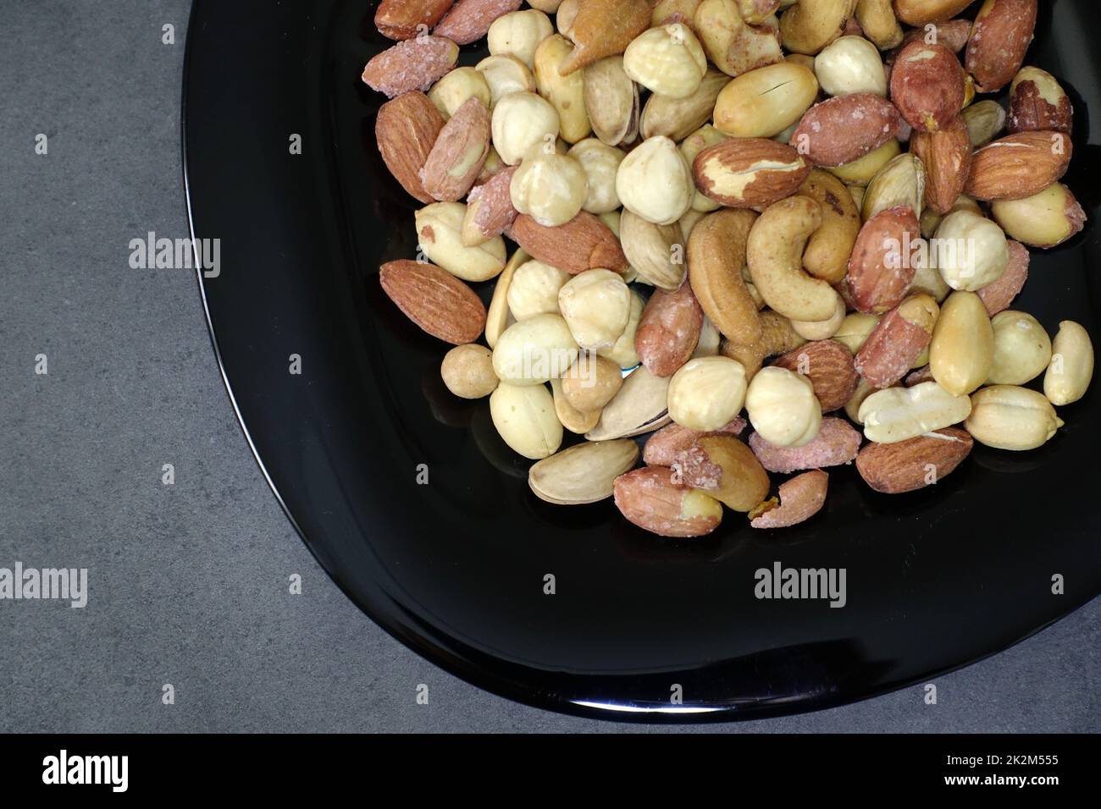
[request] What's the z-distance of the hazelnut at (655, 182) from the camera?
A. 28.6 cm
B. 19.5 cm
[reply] A
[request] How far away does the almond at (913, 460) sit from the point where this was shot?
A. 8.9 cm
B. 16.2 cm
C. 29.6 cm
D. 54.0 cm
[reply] C
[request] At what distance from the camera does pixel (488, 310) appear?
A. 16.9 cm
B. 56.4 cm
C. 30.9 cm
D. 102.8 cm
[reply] C
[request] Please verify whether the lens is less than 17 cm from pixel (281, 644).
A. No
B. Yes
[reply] A
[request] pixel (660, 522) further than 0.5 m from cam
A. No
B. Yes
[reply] A
